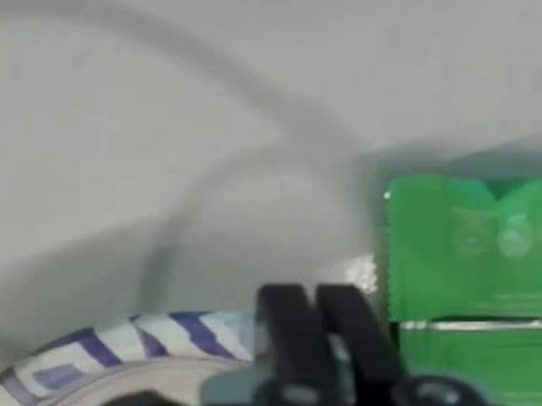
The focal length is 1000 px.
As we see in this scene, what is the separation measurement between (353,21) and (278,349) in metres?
0.136

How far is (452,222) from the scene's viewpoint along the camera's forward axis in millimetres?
260

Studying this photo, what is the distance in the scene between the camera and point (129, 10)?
25.5cm

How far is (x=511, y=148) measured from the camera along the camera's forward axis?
0.899 feet

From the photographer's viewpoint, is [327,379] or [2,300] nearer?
[327,379]

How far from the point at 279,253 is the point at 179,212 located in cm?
2.9

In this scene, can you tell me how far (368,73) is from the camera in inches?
10.45

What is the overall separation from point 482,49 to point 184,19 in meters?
0.076

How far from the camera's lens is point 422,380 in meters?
0.136

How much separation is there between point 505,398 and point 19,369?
0.127m

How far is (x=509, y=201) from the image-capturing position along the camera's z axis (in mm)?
259

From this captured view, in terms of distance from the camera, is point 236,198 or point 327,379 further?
point 236,198

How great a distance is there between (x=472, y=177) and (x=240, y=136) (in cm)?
6.2

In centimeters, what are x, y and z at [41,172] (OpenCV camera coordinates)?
(-6.1, -0.8, 26.2)

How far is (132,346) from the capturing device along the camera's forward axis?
23.5 cm

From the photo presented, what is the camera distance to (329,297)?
0.552 ft

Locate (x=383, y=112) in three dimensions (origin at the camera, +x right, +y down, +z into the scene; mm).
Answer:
(28, -23, 268)

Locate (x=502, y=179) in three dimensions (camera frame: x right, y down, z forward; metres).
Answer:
(0.059, -0.006, 0.274)

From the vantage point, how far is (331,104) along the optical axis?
26.6 centimetres

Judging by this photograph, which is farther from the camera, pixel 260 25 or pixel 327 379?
pixel 260 25

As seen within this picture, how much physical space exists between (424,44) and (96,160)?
3.50 inches
